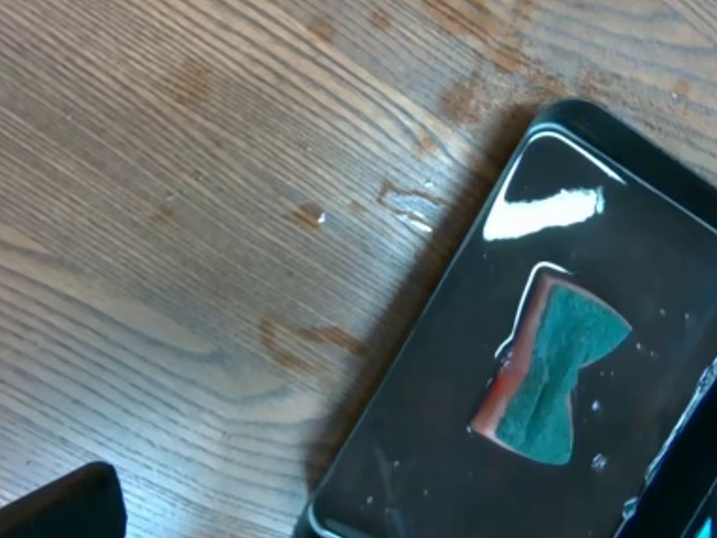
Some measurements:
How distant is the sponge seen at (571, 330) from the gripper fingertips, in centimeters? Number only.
26.0
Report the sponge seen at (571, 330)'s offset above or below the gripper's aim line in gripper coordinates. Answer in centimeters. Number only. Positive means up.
-10.2
